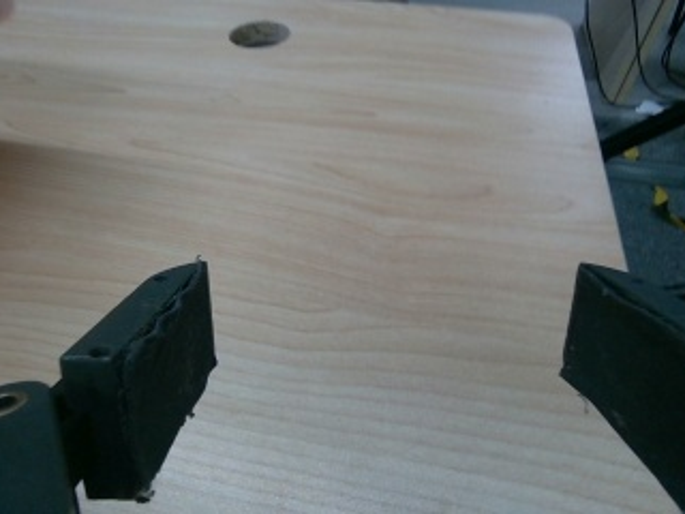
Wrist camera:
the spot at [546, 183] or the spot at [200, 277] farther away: the spot at [546, 183]
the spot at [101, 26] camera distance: 40.7 cm
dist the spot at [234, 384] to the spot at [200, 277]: 10.6 cm
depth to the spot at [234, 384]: 18.5 cm
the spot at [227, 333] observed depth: 20.0 cm
